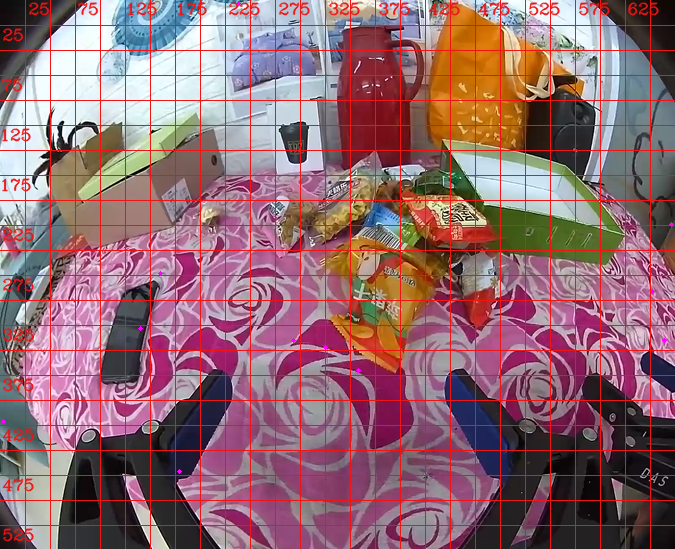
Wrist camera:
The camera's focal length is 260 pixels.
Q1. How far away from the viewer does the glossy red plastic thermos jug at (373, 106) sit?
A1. About 34.8cm

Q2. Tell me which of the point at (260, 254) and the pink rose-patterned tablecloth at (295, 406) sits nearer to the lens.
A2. The pink rose-patterned tablecloth at (295, 406)

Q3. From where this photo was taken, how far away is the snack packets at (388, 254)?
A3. About 18.9cm

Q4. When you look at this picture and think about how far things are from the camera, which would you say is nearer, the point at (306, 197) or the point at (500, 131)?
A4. The point at (306, 197)

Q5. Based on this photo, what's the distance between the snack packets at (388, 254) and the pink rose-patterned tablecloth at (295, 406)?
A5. About 13.4cm

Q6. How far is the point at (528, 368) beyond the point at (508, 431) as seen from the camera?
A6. About 11.7cm

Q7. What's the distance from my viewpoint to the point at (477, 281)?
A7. About 20.9cm

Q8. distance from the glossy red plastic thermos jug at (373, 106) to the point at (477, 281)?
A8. About 34.2cm

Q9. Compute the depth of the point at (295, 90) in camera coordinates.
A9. About 40.5cm

